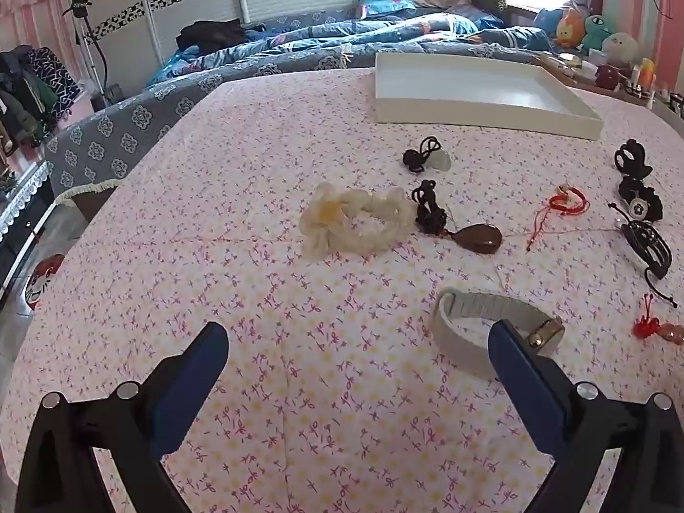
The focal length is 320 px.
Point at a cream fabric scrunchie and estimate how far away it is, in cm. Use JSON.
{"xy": [326, 227], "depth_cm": 23.1}
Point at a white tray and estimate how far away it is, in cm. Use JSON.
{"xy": [417, 88], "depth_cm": 45.3}
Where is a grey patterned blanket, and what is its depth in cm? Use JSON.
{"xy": [98, 150], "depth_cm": 84.6}
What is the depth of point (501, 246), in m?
0.229
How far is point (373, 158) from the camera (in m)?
0.320
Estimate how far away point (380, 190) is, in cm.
28.3
